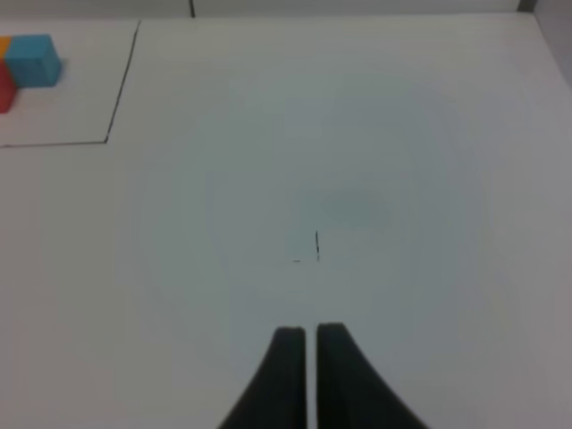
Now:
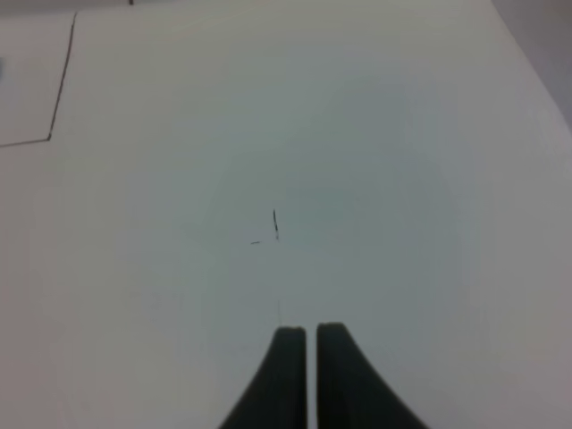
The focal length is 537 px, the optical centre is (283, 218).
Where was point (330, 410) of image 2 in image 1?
on the gripper
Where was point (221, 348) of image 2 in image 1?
[254, 363]
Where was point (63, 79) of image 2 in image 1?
[122, 85]
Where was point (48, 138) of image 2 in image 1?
[105, 141]
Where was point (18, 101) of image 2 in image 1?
[79, 102]
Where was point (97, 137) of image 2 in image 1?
[151, 144]
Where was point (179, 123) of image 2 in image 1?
[230, 138]
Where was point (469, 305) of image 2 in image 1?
[505, 347]
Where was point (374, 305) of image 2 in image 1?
[409, 337]
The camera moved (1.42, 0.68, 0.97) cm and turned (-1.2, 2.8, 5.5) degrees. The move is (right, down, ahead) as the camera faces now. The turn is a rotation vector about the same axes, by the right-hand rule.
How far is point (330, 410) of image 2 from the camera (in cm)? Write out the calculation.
Match in image 1: it moves with the camera, so can't triangulate
Depth ≈ 9.4 cm
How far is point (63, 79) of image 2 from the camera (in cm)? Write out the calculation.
Match in image 1: (122, 85)
Lens distortion: small
Corrected for the turn = (122, 85) rotated by (1.2, -2.8, -5.5) degrees = (79, 88)
Disparity in x = 79 - 63 = 16 px
Pixels from centre = 79 - 283 = -204 px
Depth = (focal length * move right - pixels from centre * move ahead) / disparity = (537 * 1.42 - (-204) * 0.97) / 16 = (762.54 - (-197.88)) / 16 = 960.42 / 16 = 60.0 cm
